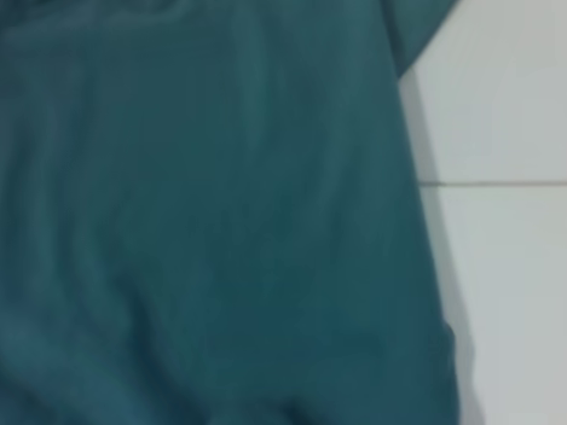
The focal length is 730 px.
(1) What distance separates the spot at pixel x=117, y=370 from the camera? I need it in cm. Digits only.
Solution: 28
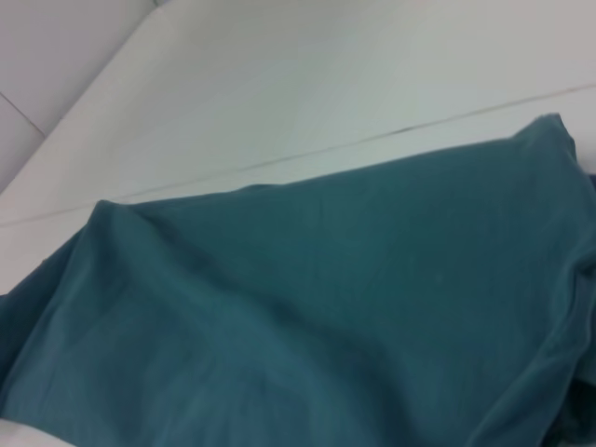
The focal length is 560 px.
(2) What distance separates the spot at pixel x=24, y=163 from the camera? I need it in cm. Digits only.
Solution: 94
